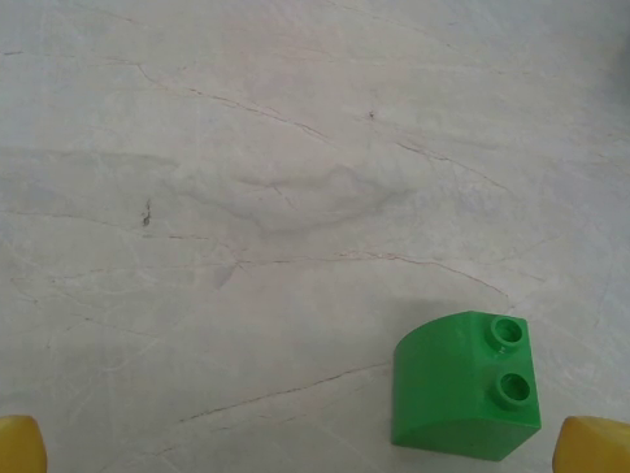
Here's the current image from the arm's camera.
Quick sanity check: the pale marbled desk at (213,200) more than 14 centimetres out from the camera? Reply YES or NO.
YES
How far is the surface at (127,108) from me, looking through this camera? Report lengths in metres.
about 0.233 metres
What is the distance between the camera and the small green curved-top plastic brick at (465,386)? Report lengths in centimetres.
about 13.2 centimetres
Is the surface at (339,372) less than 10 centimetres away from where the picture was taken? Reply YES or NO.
NO
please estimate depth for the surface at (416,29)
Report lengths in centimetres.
about 29.7 centimetres
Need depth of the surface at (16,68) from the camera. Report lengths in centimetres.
about 24.6 centimetres
